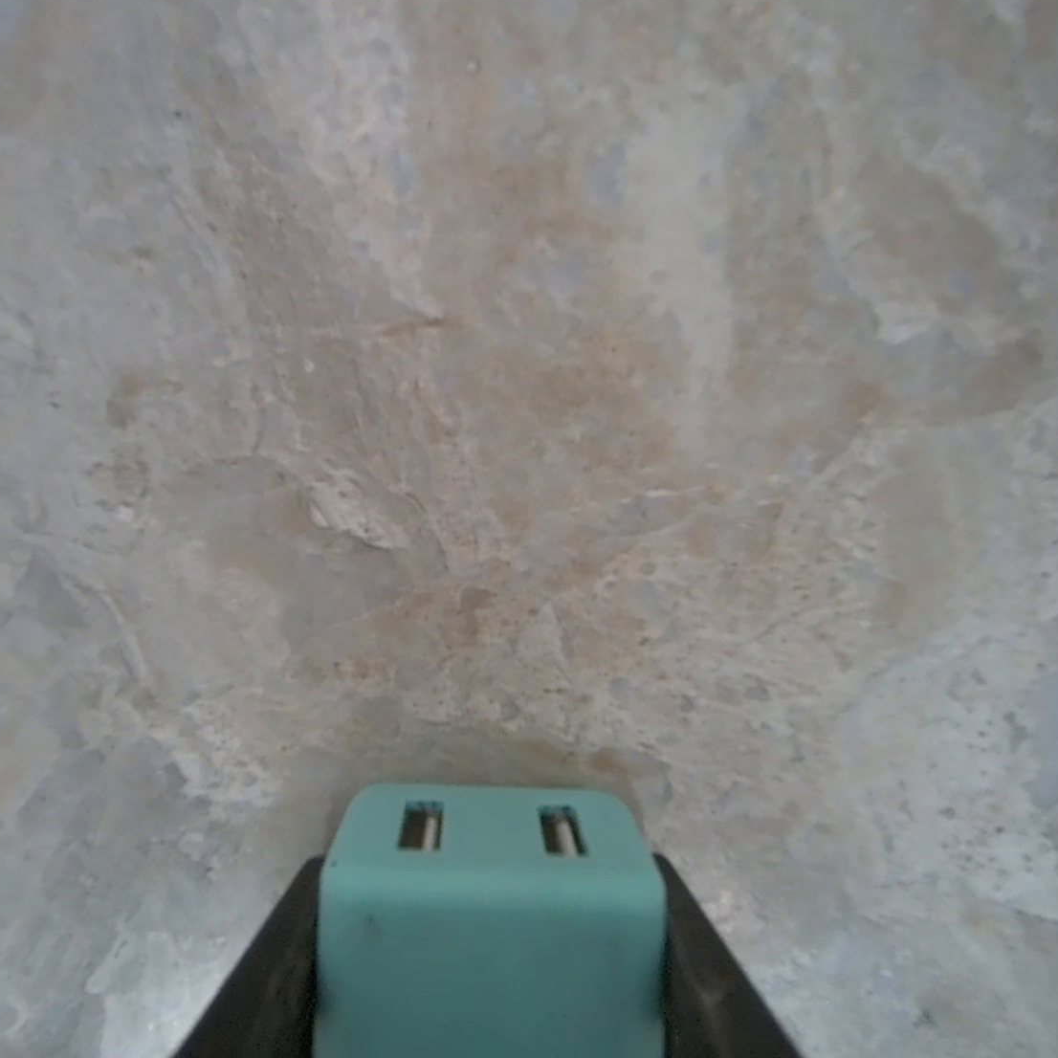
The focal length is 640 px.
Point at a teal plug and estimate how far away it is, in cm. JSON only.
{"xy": [489, 940], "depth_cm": 7.1}
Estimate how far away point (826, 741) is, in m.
0.097
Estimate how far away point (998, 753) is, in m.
0.097
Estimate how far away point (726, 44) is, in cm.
8.9
